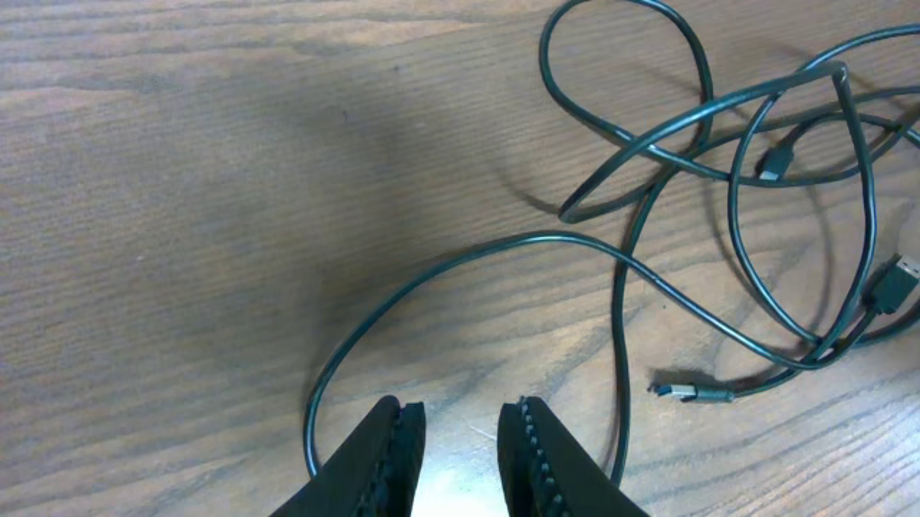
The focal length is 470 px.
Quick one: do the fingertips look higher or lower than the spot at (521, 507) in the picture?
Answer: higher
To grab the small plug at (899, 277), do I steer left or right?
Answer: right
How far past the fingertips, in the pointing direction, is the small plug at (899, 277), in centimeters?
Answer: 15.4cm
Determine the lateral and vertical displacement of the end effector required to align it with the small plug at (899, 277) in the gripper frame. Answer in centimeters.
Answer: 24.1cm right and 4.9cm down
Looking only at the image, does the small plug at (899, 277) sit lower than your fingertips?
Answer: no
